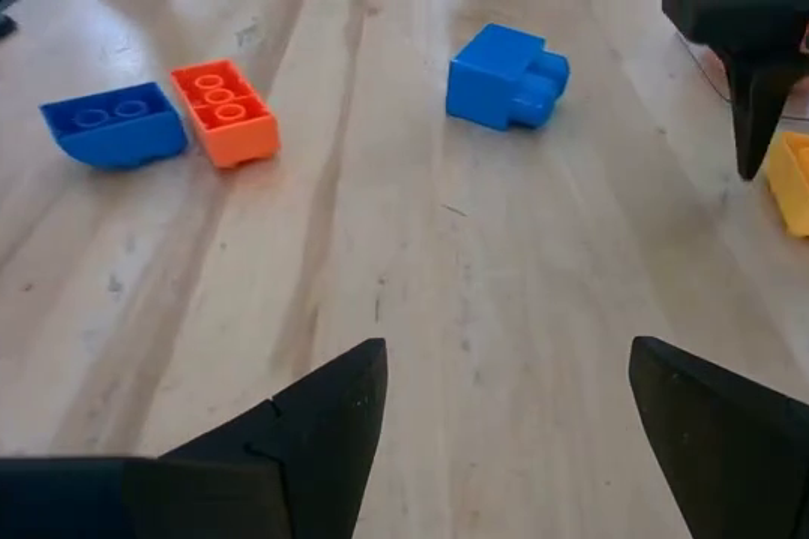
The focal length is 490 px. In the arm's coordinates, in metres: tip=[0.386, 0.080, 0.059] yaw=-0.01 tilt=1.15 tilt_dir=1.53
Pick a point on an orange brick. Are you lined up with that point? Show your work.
Orange brick: pixel (225, 108)
Spot straight below the gripper: (483, 470)
Gap right in the image ≈ -0.122 m
Gap up in the image ≈ 0.156 m
Image right, in the arm's axes = (cos(yaw), sin(yaw)) = (cos(-0.01), sin(-0.01)) = (1.000, -0.010)
Image up, in the arm's axes = (-sin(yaw), cos(yaw)) = (0.010, 1.000)
Move = gap right × image right + gap up × image up = -0.122 × (1.000, -0.010) + 0.156 × (0.010, 1.000) = (-0.120, 0.157) m
Goal = tip + move = (0.386, 0.080) + (-0.120, 0.157) = (0.266, 0.237) m
Length of the move = √((-0.120)² + 0.157²) = 0.198 m
Lined up (within 0.02 m)? 0.198 ≥ 0.02, so no
